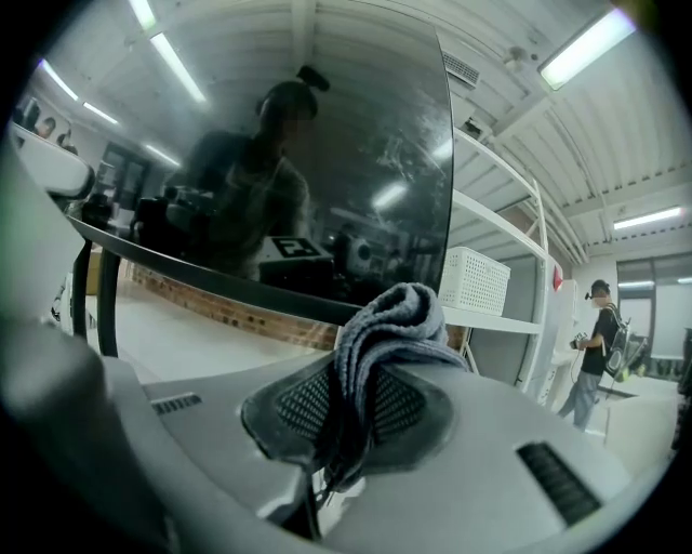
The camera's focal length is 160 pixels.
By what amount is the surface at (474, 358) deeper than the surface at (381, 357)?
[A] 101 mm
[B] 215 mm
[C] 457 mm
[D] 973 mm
[D] 973 mm
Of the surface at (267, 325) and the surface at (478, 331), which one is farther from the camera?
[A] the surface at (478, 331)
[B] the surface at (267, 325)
[A] the surface at (478, 331)
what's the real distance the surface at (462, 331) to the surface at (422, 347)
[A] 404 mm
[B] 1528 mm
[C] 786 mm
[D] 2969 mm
[B] 1528 mm
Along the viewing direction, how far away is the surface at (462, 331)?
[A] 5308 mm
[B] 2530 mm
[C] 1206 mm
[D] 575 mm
[C] 1206 mm
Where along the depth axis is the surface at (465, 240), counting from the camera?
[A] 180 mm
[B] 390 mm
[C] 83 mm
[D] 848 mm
[D] 848 mm
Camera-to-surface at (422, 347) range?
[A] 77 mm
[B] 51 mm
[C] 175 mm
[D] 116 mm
[A] 77 mm
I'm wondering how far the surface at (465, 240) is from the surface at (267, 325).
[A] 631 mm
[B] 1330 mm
[B] 1330 mm
